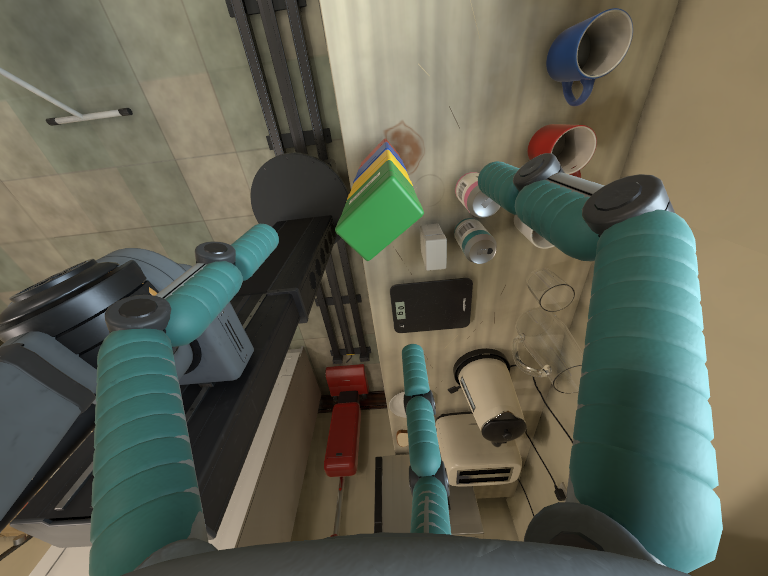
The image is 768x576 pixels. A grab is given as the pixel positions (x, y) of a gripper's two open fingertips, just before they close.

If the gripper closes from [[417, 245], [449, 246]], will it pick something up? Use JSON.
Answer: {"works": true}

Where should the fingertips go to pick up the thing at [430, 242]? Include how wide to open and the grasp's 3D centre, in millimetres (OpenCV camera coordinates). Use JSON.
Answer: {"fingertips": [[419, 250], [448, 247]], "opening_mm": 65, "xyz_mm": [111, -87, 617]}

